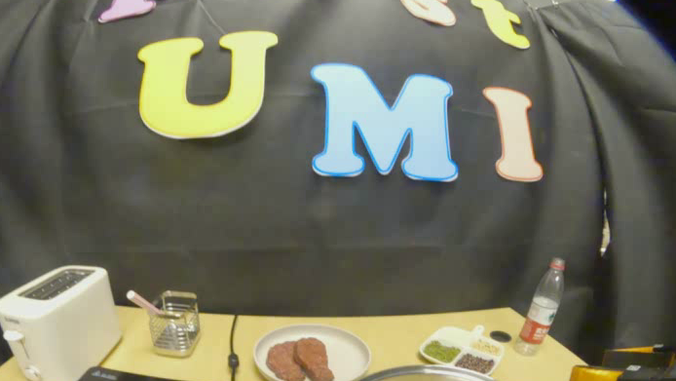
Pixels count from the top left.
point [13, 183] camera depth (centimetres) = 53.5
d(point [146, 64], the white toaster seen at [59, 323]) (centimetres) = 72.1
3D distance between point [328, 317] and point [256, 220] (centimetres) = 35.1
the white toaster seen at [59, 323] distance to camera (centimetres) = 28.7
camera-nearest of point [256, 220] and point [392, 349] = point [392, 349]
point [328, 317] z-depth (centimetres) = 76.4
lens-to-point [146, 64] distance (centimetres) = 65.2
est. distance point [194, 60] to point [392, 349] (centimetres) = 91.4
